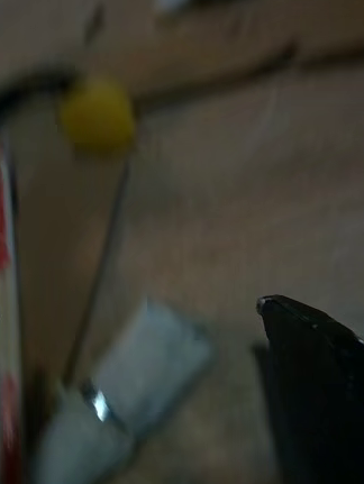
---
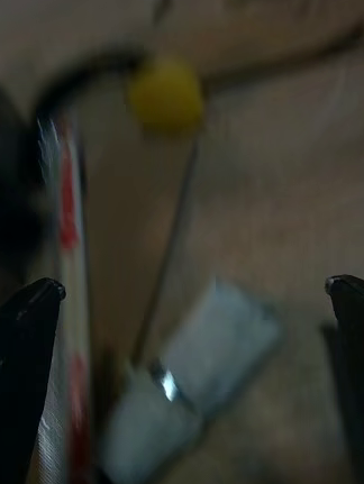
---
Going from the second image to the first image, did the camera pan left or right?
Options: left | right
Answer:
right
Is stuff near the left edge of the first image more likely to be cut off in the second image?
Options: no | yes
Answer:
no
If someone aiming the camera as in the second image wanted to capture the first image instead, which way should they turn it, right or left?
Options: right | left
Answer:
right
